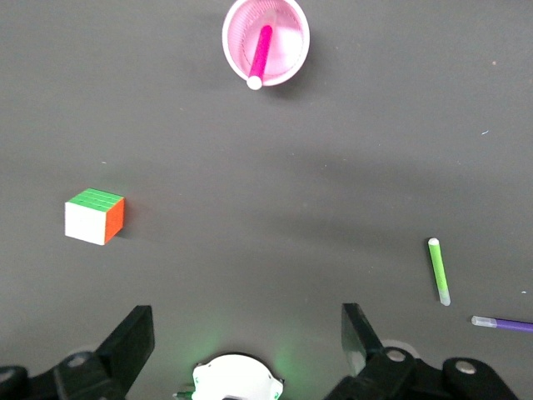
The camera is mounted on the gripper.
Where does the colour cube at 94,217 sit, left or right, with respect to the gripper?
left
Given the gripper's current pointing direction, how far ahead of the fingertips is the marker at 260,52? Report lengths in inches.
7 in
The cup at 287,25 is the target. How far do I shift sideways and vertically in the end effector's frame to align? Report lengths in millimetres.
33 mm to the right, 262 mm up
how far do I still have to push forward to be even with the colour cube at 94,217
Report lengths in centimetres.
32 cm
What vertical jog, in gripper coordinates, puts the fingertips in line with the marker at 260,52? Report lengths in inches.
8 in up
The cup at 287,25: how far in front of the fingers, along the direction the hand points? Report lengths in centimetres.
26 cm
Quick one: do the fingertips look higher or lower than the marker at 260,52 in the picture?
lower
